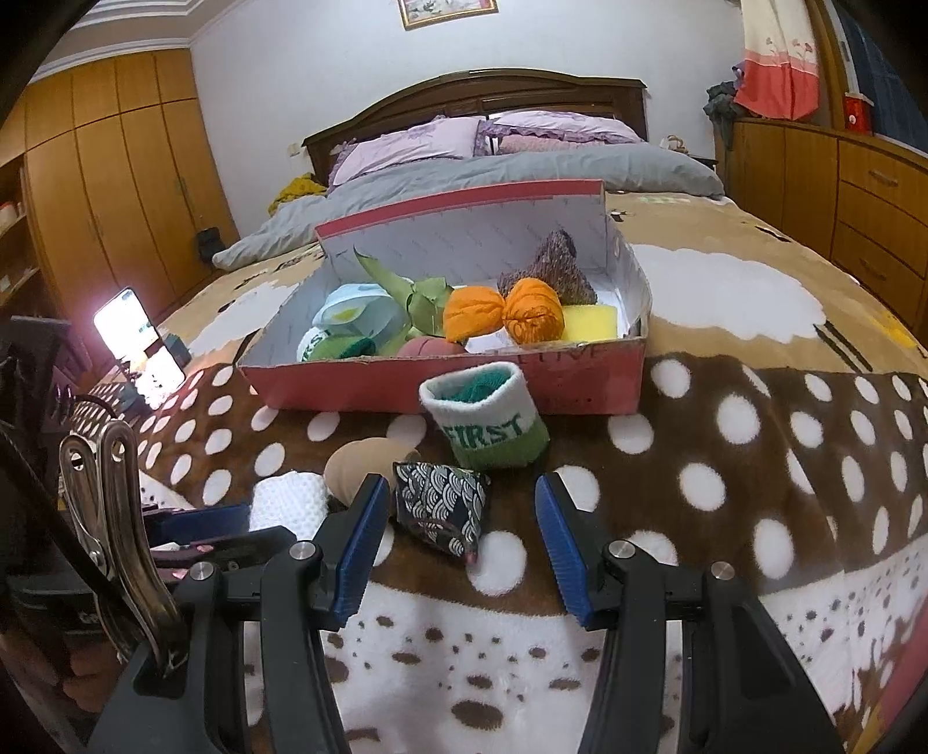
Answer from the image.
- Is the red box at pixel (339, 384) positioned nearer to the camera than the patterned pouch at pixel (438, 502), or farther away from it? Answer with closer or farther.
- farther
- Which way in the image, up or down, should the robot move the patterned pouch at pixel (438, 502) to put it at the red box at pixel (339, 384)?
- up
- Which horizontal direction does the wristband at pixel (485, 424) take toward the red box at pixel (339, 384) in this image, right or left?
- left
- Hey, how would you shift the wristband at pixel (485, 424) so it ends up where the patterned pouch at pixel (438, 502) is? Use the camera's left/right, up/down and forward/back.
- 0.020 m to the left, then 0.031 m down, then 0.016 m back
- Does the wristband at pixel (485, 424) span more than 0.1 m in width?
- no
